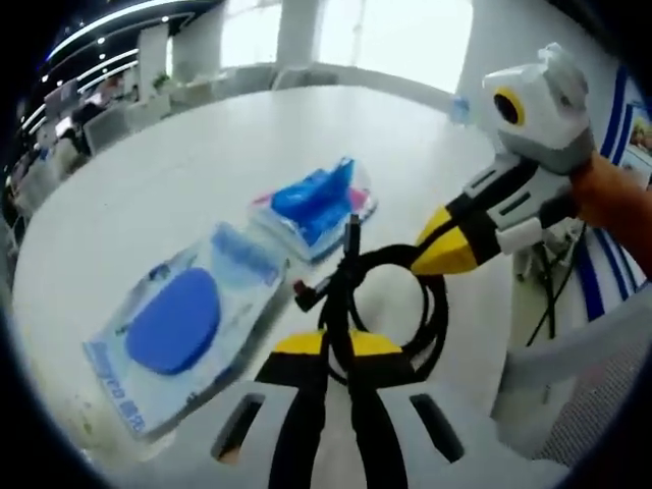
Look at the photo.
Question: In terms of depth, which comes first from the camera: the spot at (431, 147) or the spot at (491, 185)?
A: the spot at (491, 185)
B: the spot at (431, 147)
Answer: A

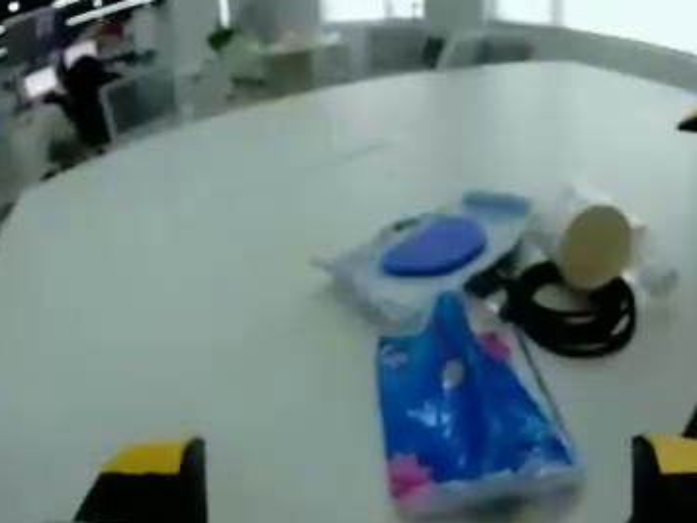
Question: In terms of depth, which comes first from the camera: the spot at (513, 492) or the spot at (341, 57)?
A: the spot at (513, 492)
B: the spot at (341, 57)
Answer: A

